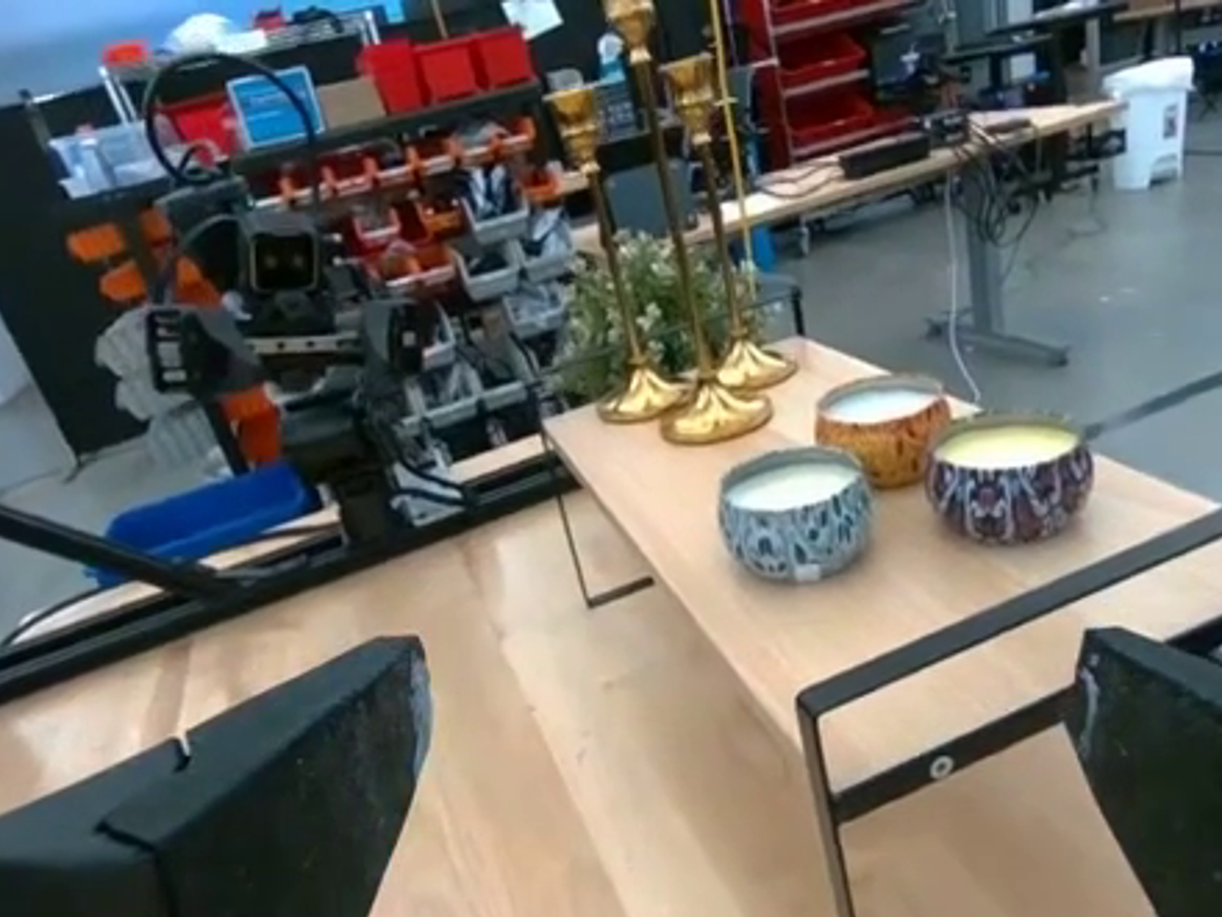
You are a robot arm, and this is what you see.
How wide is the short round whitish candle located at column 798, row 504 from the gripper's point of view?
5.8 centimetres
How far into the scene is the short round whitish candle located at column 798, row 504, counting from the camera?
34.2 centimetres
